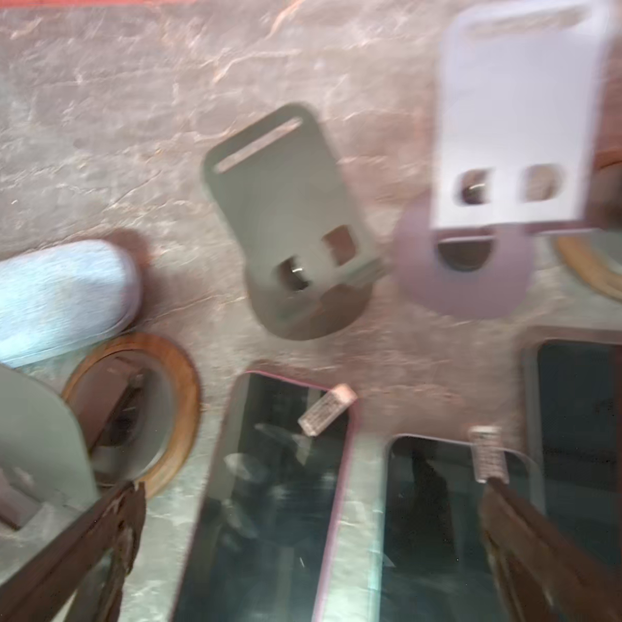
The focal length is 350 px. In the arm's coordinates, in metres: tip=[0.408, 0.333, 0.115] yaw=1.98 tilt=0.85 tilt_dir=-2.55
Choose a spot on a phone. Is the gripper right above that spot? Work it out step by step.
Phone: at (259, 555)
Spot straight below the gripper: (337, 472)
Gap right in the picture ≈ -0.041 m
Gap up in the picture ≈ -0.037 m
Picture right, in the arm's axes = (cos(yaw), sin(yaw)) = (cos(1.98), sin(1.98)) = (-0.398, 0.917)
Picture up, in the arm's axes = (-sin(yaw), cos(yaw)) = (-0.917, -0.398)
Move = gap right × picture right + gap up × picture up = -0.041 × (-0.398, 0.917) + (-0.037) × (-0.917, -0.398) = (0.050, -0.023) m
New position = tip + move = (0.408, 0.333) + (0.050, -0.023) = (0.458, 0.310) m
Distance to move = √(0.050² + (-0.023)²) = 0.055 m
Lined up (within 0.02 m)? 0.055 ≥ 0.02, so no
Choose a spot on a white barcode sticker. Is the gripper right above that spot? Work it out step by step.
White barcode sticker: at (331, 405)
Spot straight below the gripper: (337, 472)
Gap right in the picture ≈ -0.001 m
Gap up in the picture ≈ 0.033 m
Picture right, in the arm's axes = (cos(yaw), sin(yaw)) = (cos(1.98), sin(1.98)) = (-0.398, 0.917)
Picture up, in the arm's axes = (-sin(yaw), cos(yaw)) = (-0.917, -0.398)
Move = gap right × picture right + gap up × picture up = -0.001 × (-0.398, 0.917) + 0.033 × (-0.917, -0.398) = (-0.030, -0.014) m
New position = tip + move = (0.408, 0.333) + (-0.030, -0.014) = (0.378, 0.319) m
Distance to move = √((-0.030)² + (-0.014)²) = 0.033 m
Lined up (within 0.02 m)? 0.033 ≥ 0.02, so no
